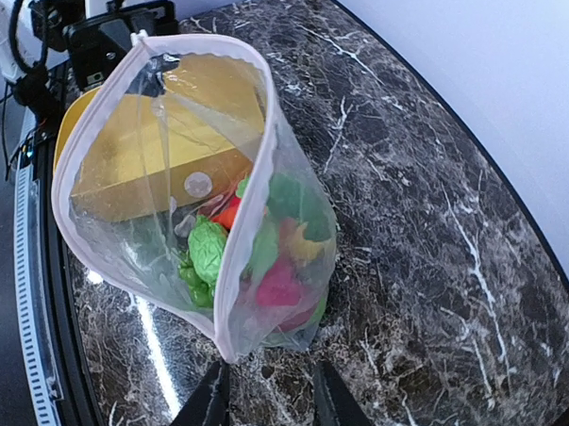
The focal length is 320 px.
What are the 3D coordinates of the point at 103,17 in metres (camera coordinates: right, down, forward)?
(-0.144, -0.158, 0.199)

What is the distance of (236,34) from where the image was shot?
65.0cm

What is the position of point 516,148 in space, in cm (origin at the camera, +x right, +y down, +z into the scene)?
(38.6, -10.6, 43.5)

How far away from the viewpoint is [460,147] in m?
0.492

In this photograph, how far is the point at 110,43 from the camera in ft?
0.656

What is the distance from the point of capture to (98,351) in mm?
368

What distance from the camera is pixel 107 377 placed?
0.353 meters

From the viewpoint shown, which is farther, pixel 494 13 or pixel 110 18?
pixel 494 13

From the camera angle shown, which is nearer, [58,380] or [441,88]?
[58,380]

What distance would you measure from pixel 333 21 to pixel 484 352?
0.725m

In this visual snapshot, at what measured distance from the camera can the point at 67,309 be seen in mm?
395

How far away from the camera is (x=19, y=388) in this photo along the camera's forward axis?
33.1cm

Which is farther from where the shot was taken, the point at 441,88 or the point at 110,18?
the point at 441,88

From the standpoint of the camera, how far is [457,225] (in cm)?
43.2

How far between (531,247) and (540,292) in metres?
0.073

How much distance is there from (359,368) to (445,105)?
1.599ft

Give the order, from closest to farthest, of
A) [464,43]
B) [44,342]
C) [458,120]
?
[44,342], [464,43], [458,120]

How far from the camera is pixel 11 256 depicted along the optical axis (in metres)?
0.431

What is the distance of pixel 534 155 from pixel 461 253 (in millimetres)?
207

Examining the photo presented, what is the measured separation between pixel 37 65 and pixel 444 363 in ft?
2.821

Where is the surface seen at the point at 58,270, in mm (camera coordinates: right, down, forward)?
(-356, 93, 420)

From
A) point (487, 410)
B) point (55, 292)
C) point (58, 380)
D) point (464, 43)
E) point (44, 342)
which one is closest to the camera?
point (487, 410)

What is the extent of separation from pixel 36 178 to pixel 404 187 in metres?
0.668
